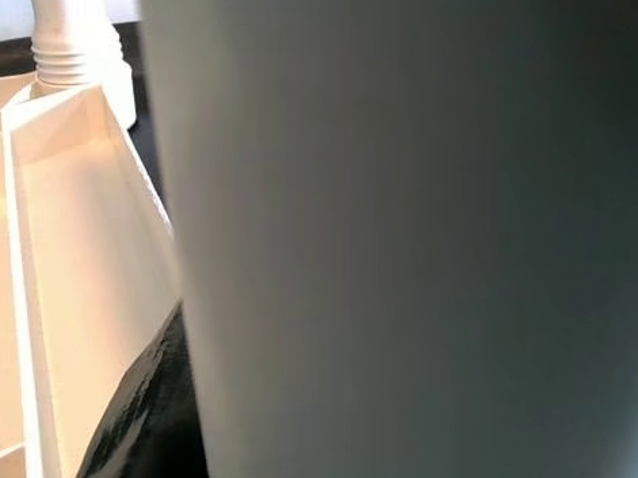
Query: From this vantage point, how far off is the leg near (432, 224)?
1) 2.1 inches 2) 1.0 inches
Result: 1) 2.1 inches
Query: From this vantage point, how far off is pixel (58, 109)?
1) 3.9 inches 2) 6.7 inches 3) 2.2 inches 4) 11.5 inches
Result: 4) 11.5 inches
Query: From this vantage point, how far off is pixel (415, 205)?
1) 1.1 inches 2) 2.1 inches
Result: 2) 2.1 inches
Query: From this vantage point, how far off is pixel (53, 155)?
1) 11.8 inches 2) 5.5 inches
Result: 1) 11.8 inches
Query: From this vantage point, how far off is pixel (428, 389)?
1) 5.1 inches 2) 2.4 inches
Result: 2) 2.4 inches
